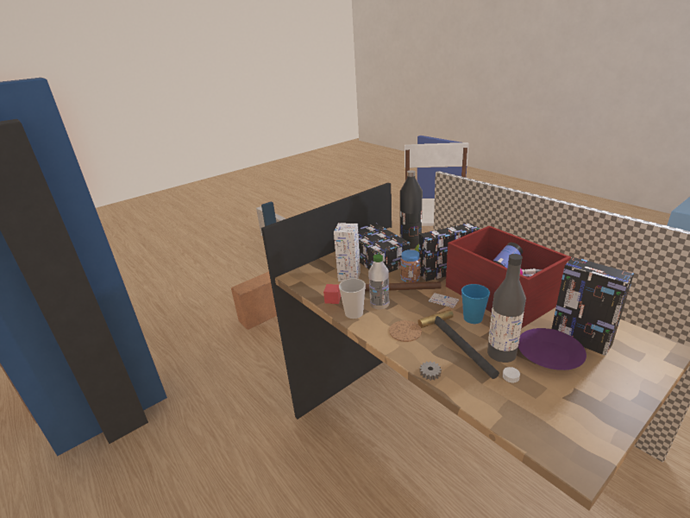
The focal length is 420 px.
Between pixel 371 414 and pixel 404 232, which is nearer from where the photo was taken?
pixel 404 232

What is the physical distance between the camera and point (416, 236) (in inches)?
66.75

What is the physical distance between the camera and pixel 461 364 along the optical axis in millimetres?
1127

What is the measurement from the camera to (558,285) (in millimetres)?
1270

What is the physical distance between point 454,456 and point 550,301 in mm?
839

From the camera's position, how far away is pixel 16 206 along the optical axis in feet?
4.582

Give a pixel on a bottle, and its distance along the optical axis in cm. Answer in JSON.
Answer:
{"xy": [410, 210], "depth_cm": 163.7}

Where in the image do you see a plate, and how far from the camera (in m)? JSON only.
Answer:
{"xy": [552, 349], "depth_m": 1.149}

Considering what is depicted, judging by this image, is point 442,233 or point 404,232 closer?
point 442,233

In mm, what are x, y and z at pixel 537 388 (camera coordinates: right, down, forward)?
(475, 318, 1039)

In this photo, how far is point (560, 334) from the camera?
1.177 metres

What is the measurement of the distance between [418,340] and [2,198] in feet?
4.594

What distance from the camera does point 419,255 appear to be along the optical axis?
1459 mm

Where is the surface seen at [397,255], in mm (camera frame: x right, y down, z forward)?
(192, -14, 1552)

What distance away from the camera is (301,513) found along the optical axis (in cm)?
157.5

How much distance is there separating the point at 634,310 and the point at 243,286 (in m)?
1.936

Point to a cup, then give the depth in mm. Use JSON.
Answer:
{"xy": [353, 298], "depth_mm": 1287}

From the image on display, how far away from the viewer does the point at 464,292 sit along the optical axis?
1278 mm

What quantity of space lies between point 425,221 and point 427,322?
1.505 meters

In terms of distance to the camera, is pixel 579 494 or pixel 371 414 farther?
pixel 371 414
